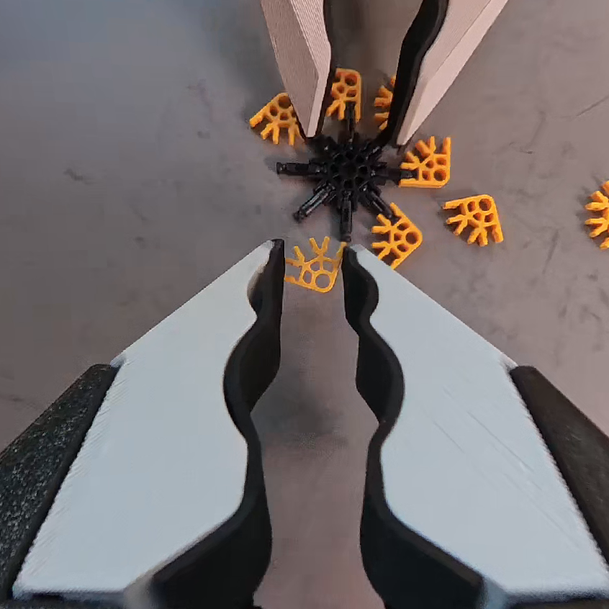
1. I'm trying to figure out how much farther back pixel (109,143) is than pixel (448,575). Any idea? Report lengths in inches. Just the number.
4.1
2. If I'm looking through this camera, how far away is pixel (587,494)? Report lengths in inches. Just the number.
2.9
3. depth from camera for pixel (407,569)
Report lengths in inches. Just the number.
2.7
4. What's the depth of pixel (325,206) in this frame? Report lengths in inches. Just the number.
6.7
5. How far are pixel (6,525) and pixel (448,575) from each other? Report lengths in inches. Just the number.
2.1
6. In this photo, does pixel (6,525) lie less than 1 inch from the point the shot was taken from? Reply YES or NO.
NO
